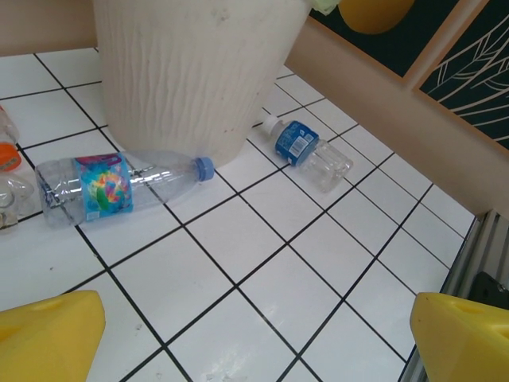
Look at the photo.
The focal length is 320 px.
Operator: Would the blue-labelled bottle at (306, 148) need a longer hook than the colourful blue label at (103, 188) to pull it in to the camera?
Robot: yes
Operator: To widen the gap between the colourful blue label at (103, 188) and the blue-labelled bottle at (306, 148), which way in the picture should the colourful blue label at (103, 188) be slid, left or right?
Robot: left
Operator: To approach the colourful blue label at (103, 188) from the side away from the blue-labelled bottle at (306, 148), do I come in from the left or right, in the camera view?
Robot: left
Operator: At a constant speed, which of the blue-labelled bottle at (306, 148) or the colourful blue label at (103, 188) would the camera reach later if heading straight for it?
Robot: the blue-labelled bottle
